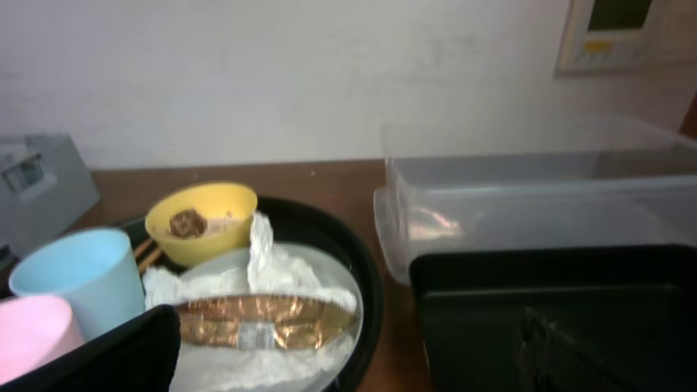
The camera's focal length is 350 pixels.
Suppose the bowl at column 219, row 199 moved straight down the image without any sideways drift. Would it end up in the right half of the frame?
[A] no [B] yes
A
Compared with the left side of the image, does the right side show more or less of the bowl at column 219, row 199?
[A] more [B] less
B
